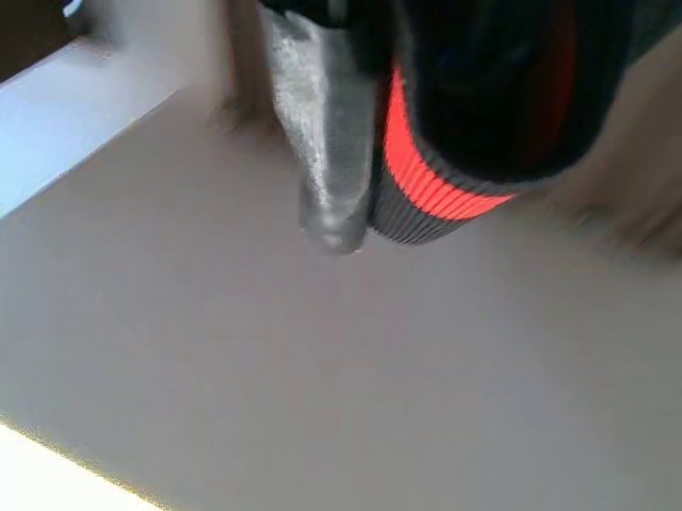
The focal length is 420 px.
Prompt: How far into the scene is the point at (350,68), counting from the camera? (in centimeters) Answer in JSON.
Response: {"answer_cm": 9.4}

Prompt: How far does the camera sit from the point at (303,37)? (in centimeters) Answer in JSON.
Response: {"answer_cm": 9.6}

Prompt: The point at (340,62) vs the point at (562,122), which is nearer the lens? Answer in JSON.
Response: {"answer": "point at (562,122)"}

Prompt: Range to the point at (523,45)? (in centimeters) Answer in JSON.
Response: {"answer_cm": 7.5}

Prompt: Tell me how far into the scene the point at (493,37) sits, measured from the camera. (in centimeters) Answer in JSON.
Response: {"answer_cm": 7.6}

